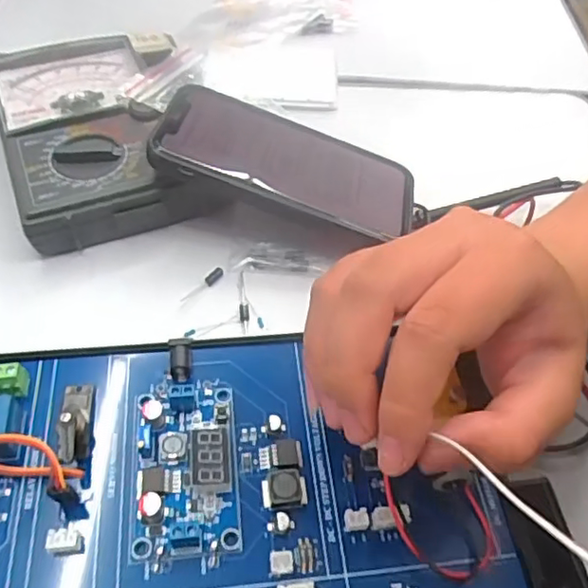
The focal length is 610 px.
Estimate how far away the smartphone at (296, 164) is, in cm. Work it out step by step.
Edges: (160, 121), (412, 208)
Actual size parallel to the image plane ≈ 15.3 cm
Size in pixels = √((412 − 160)² + (208 − 121)²) = 267 px
Distance from the camera = focal length × actual size ÷ size in pixels = 610 × 15.3 ÷ 267 = 35.0 cm
